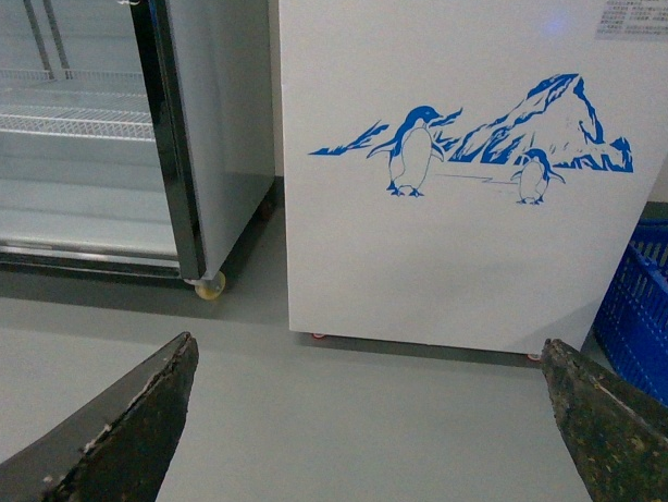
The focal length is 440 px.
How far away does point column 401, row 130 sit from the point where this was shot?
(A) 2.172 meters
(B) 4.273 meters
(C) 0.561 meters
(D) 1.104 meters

C

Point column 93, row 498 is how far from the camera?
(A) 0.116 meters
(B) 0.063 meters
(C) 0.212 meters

B

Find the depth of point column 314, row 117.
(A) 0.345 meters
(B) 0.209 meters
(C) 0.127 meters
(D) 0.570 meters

D

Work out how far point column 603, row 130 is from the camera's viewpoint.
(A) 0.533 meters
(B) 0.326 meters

A

